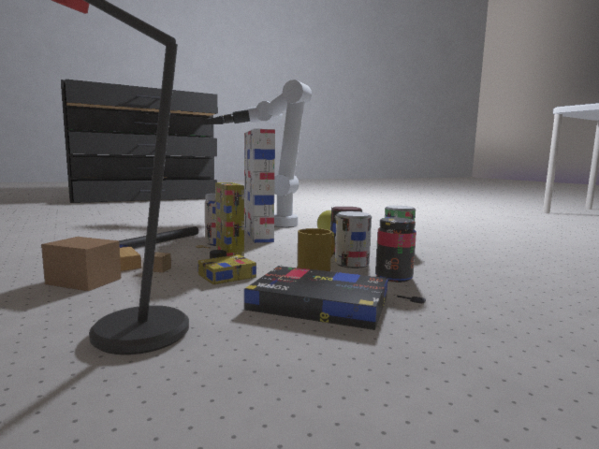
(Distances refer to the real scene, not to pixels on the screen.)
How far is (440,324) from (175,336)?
0.354m

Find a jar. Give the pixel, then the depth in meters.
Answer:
[396,249], 0.723 meters

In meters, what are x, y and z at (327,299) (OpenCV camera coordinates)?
(0.038, 0.103, 0.546)

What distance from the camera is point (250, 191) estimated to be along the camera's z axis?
109.0cm

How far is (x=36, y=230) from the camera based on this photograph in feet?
3.776

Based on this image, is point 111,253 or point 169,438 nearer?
point 169,438

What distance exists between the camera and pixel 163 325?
490 mm

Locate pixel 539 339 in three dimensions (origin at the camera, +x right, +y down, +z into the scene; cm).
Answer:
(31.0, 14.8, 51.5)

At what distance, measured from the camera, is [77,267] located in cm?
65.4

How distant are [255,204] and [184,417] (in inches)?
28.30

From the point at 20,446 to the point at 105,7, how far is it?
0.435 m

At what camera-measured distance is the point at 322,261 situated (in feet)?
2.467

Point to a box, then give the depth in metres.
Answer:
(226,269), 0.712 metres

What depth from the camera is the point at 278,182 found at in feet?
4.164

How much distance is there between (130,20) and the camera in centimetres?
43.3

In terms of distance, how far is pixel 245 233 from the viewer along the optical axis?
1.175 m

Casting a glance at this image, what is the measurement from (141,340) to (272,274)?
251 millimetres

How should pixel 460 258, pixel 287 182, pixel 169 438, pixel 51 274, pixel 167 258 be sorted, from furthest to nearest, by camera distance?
pixel 287 182
pixel 460 258
pixel 167 258
pixel 51 274
pixel 169 438

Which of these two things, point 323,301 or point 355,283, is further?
point 355,283
